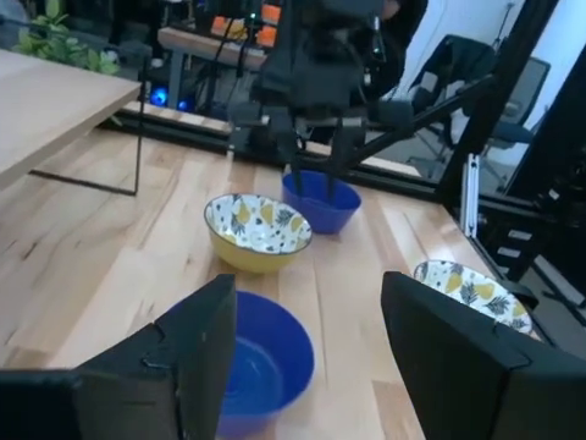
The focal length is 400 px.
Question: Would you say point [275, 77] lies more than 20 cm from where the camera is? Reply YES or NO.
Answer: YES

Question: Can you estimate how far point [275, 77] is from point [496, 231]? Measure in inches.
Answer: Roughly 24.3 in

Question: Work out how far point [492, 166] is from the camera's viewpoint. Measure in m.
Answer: Roughly 3.512 m

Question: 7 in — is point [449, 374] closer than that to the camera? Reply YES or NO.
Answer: YES

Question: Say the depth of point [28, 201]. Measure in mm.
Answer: Roughly 465 mm

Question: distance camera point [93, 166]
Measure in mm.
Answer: Roughly 575 mm

